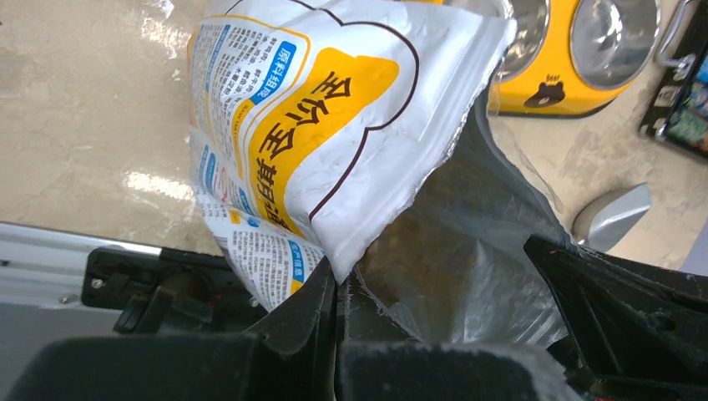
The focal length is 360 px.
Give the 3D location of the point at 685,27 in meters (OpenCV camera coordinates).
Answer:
(0.483, -0.262, 0.528)

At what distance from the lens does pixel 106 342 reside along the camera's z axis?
0.03 meters

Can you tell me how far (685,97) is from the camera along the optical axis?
518 mm

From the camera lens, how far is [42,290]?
387 mm

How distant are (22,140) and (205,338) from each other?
1.469 feet

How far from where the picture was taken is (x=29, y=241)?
0.37 metres

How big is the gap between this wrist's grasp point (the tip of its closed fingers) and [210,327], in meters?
0.24

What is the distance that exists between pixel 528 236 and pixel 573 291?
38 mm

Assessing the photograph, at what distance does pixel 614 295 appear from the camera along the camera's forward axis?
16.9 centimetres

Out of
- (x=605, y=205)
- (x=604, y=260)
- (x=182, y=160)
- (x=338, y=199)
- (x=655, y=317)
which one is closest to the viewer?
(x=338, y=199)

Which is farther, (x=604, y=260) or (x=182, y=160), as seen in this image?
(x=182, y=160)

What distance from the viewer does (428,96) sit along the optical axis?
11.7 cm

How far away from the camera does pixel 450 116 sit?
0.11 meters

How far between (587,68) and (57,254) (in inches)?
26.22

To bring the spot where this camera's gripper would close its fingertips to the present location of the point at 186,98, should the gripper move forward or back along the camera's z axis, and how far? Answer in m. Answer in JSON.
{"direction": "forward", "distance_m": 0.225}

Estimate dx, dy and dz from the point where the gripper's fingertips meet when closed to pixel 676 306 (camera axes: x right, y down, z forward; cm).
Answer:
(14.4, 2.0, 0.4)

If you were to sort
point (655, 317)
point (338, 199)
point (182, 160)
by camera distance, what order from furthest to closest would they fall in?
point (182, 160), point (655, 317), point (338, 199)

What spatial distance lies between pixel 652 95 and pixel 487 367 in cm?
70.8

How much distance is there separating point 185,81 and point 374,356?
1.333 feet

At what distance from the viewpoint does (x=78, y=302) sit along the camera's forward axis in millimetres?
399

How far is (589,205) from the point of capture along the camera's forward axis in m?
0.58

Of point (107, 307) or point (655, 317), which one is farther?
point (107, 307)

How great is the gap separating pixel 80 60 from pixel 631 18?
0.64m

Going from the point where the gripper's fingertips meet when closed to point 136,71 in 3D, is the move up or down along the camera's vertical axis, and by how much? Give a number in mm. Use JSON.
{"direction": "up", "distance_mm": 156}

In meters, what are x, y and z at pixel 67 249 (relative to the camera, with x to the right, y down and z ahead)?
(-0.315, 0.049, 0.382)

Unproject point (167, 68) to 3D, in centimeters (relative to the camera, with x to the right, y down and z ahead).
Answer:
(-19.5, -13.7, 36.2)
